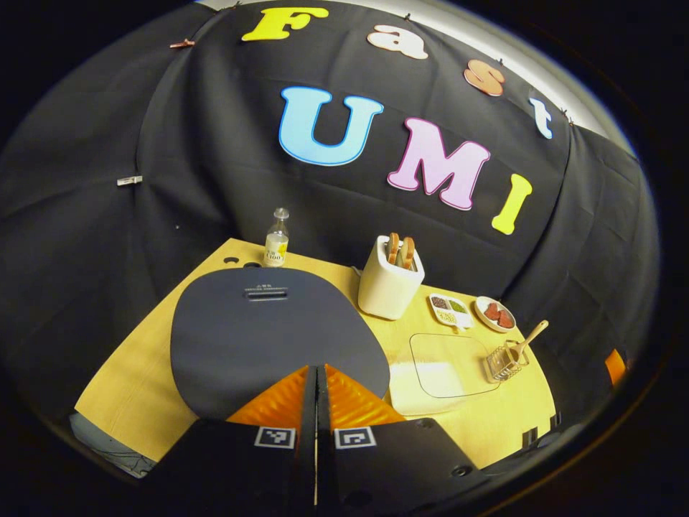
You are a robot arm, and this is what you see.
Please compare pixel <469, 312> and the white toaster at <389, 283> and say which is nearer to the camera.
the white toaster at <389, 283>
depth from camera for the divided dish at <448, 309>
67.9cm
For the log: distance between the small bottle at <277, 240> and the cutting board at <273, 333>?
43.9cm
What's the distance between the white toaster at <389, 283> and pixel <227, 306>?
38.5cm
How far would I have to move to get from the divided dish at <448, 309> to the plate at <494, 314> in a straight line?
22.2cm
